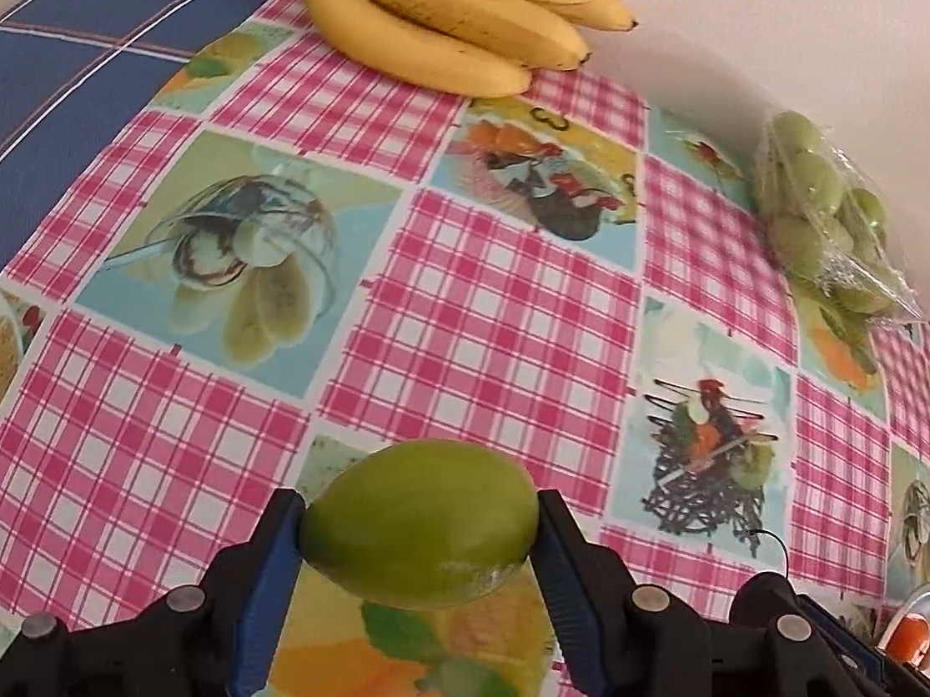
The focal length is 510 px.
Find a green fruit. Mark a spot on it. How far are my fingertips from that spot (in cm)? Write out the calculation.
Where the fingertips would meet: pixel (411, 504), depth ≈ 13.1 cm
Green fruit: pixel (425, 525), depth ≈ 9.7 cm
Ahead = object depth − fingertip depth = 9.7 − 13.1 = -3.4 cm
Right of the fingertips ≈ 0.3 cm
Down from the fingertips ≈ -0.5 cm
Distance = √(ahead² + right² + down²) = √((-3.4)² + 0.3² + (-0.5)²) = 3.4 cm
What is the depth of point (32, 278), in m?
0.188
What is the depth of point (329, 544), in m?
0.100
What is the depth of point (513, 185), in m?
0.255
